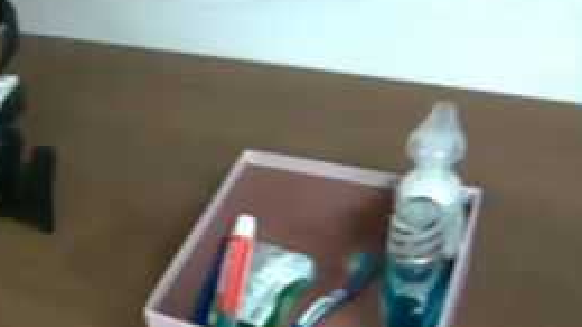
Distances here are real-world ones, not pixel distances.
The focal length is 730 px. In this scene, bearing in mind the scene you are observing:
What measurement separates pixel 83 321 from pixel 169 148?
250 mm

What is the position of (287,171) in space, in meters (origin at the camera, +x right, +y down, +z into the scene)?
(-0.005, 0.007, 0.627)

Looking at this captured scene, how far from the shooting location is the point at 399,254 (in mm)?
454

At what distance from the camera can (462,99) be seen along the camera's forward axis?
84.0 cm

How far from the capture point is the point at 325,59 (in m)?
0.893

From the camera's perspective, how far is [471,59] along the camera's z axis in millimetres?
830

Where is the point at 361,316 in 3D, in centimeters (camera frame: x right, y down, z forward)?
(5.5, 12.6, 61.1)

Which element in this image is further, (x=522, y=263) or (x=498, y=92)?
(x=498, y=92)

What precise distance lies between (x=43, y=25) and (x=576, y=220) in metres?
0.733

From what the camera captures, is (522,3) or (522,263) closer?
(522,263)

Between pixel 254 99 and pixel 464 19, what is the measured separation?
9.31 inches

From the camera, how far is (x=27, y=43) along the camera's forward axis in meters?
1.028

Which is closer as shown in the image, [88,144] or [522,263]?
[522,263]

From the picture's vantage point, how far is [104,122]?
0.856m

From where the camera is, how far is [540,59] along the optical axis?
805mm

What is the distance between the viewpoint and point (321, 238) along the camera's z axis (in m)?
0.660

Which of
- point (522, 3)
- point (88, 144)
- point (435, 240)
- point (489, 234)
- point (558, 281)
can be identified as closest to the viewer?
point (435, 240)

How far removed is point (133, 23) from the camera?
96.5 centimetres

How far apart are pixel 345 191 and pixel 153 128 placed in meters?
0.304

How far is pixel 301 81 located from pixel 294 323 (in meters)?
0.368

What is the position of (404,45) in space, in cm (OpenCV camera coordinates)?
(11.7, -12.6, 84.8)

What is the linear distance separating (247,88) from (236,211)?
29.0 cm

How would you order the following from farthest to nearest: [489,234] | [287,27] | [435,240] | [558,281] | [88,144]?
1. [287,27]
2. [88,144]
3. [489,234]
4. [558,281]
5. [435,240]
